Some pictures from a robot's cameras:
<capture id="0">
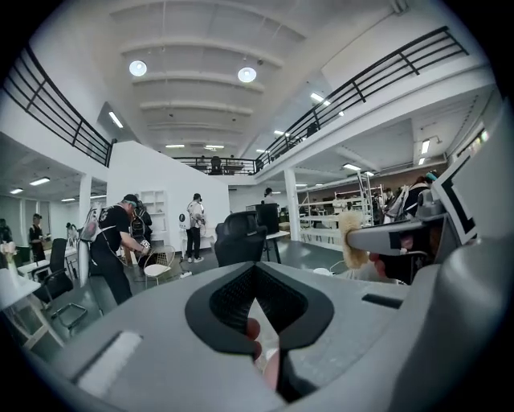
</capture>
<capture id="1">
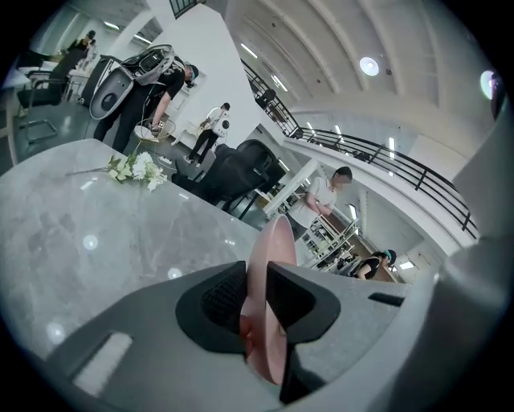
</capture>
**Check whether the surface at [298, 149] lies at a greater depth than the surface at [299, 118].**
no

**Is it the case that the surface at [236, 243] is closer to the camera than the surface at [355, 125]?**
yes

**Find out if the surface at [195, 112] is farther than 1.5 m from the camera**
yes

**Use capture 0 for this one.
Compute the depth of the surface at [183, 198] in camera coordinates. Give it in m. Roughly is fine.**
3.1

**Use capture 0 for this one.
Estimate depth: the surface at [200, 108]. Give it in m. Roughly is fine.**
3.9

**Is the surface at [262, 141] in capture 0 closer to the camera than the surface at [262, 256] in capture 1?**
no

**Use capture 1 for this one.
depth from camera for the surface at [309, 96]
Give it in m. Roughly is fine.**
4.1

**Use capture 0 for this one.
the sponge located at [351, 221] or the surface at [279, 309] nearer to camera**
surface at [279, 309]

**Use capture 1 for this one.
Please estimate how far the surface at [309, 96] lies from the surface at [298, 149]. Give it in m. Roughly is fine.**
2.9

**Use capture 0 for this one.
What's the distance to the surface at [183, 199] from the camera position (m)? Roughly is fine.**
3.0

